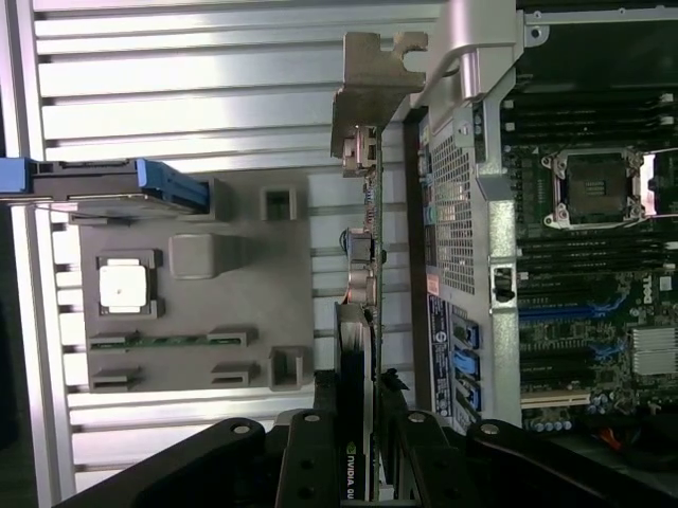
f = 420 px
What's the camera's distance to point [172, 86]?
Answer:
roughly 398 mm
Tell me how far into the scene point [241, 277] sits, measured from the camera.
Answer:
roughly 402 mm
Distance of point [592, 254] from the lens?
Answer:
roughly 393 mm
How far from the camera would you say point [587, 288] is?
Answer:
roughly 394 mm
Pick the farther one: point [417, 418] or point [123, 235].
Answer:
point [123, 235]
